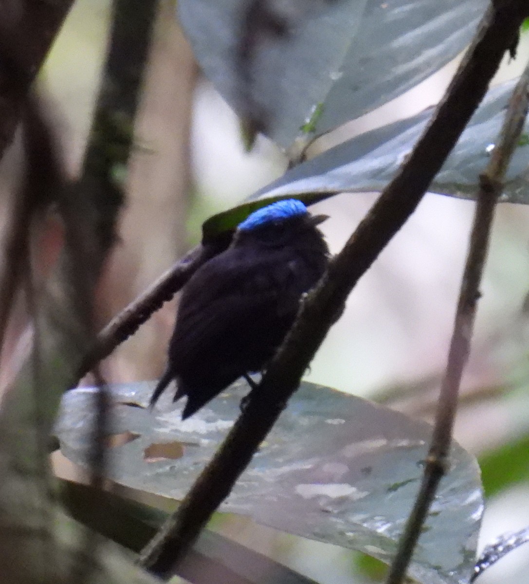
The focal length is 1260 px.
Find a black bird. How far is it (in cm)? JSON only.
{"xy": [243, 302], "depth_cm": 41.4}
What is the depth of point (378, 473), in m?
0.37
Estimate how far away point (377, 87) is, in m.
0.39
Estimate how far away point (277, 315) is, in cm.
40.9
